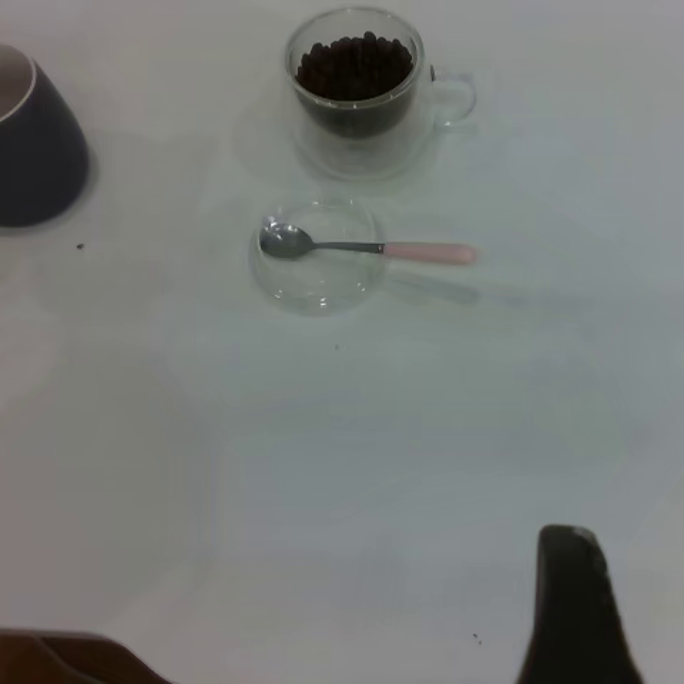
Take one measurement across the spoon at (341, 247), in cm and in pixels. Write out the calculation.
Real size ≈ 13.2 cm
Opposite edges: (260, 238), (469, 263)
Size in the image = √((469 - 260)² + (263 - 238)²) = 210 px
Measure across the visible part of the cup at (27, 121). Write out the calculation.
Real size ≈ 10.2 cm
Opposite edges: (27, 56), (27, 225)
Size in the image = 225 - 56 = 169 px
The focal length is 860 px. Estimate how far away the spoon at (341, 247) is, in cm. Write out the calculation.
Distance = focal length × real size / size in the image = 860 × 13.2 / 210 = 54.1 cm
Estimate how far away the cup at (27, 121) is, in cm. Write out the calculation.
Distance = focal length × real size / size in the image = 860 × 10.2 / 169 = 51.9 cm
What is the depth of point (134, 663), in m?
0.432
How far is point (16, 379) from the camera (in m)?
0.501
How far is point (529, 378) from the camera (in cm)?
49.9
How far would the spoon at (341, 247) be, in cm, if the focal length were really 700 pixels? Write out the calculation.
Distance = focal length × real size / size in the image = 700 × 13.2 / 210 = 44.0 cm
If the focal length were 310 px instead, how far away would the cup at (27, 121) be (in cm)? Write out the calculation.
Distance = focal length × real size / size in the image = 310 × 10.2 / 169 = 18.7 cm
